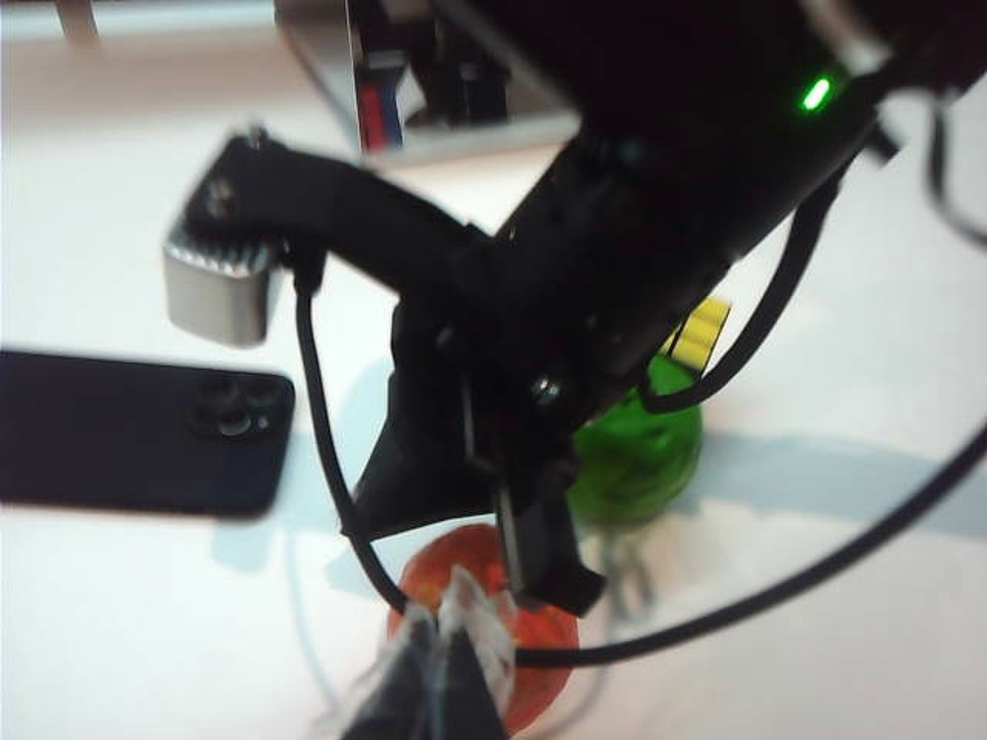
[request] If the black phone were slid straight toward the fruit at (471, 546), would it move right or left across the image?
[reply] right
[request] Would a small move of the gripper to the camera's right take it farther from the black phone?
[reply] yes
